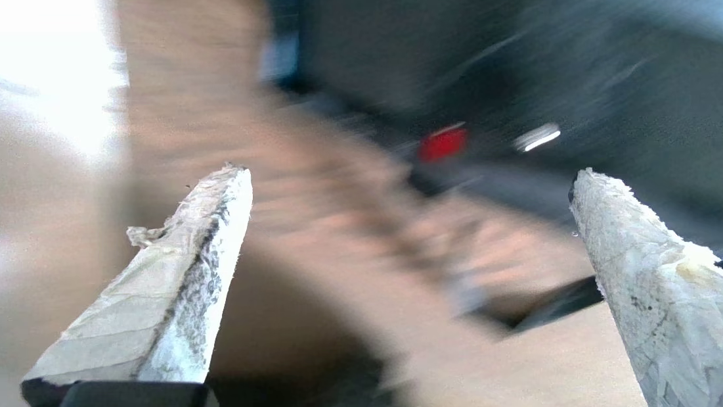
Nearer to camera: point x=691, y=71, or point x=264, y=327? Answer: point x=691, y=71
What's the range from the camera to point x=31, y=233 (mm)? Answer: 575
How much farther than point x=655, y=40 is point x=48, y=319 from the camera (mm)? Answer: 480
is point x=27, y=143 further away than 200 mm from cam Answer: yes
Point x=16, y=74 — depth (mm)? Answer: 472
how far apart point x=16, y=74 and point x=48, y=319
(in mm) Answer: 372
